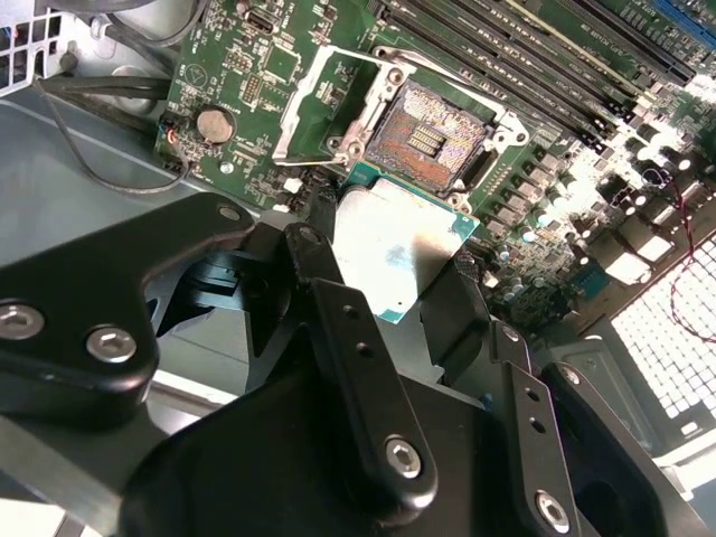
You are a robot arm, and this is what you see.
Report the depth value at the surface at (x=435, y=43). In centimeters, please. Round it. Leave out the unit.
23

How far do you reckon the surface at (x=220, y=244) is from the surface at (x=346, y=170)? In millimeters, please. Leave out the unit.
185

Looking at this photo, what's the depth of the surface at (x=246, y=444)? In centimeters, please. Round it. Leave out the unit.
6

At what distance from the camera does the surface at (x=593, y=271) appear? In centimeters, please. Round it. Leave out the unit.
31

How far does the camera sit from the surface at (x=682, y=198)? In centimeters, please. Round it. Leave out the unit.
26

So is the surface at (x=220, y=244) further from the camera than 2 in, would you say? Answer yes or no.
Yes.

